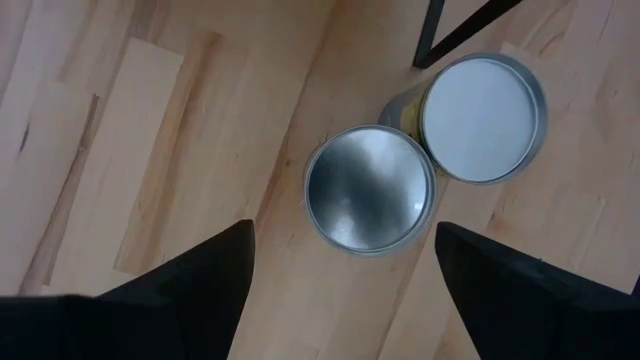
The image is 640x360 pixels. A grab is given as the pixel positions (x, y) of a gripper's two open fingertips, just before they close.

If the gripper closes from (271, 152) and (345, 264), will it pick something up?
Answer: No

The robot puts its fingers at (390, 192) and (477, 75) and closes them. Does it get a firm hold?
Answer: No

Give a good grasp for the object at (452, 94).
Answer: [[380, 103], [440, 204]]

